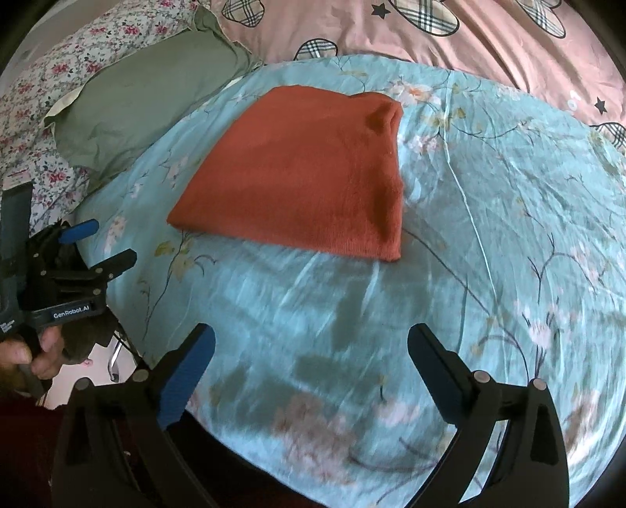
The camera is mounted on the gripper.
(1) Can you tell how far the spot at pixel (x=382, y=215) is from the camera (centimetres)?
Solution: 18.8cm
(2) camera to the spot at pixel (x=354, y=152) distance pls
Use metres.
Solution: 0.227m
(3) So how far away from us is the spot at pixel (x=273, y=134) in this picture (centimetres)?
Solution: 26.5cm
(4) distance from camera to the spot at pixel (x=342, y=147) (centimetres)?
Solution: 23.4cm
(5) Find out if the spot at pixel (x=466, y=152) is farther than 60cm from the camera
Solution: No
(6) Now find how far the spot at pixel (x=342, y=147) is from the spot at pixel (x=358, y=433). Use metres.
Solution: 0.252m
